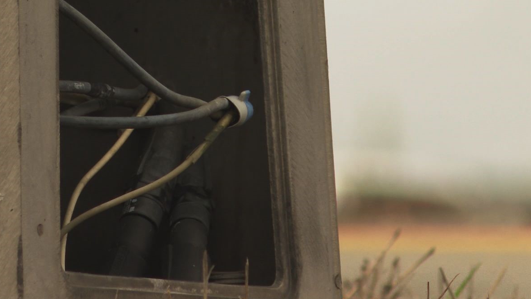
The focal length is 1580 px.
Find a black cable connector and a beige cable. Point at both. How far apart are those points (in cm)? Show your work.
Black cable connector: at (147, 205), depth ≈ 106.3 cm
Beige cable: at (159, 181), depth ≈ 99.0 cm
Offset across the image ≈ 2.1 cm
Depth offset = 106.3 − 99.0 = 7.3 cm
Distance = √(offset across the image² + depth offset²) = √(2.1² + 7.3²) = 7.6 cm
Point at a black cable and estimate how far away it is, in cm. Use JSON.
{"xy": [147, 119], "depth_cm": 98.1}
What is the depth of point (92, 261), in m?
1.143
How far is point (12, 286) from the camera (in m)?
0.851
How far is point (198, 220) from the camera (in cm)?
107.8
